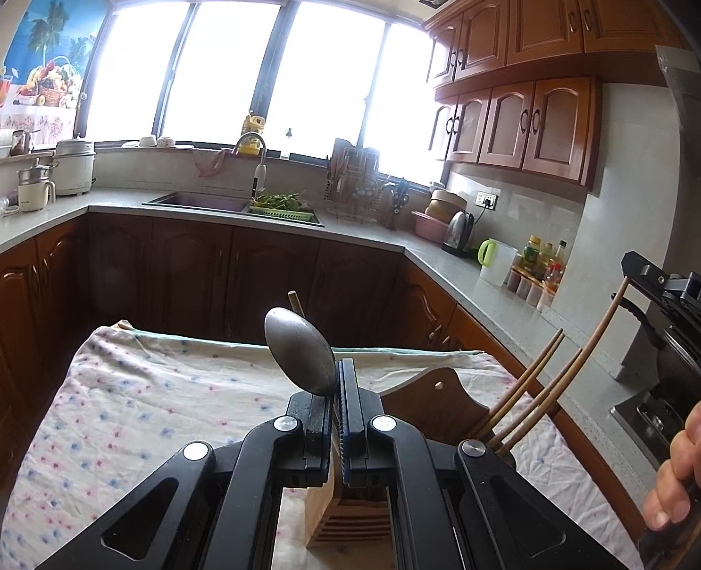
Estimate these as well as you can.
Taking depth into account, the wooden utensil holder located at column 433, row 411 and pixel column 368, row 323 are 1159 mm apart.
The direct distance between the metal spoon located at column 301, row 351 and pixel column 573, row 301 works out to 962 mm.
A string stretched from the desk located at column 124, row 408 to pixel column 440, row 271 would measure 973 mm.
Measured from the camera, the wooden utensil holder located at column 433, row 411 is 200 mm away.
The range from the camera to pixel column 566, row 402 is 417 mm.
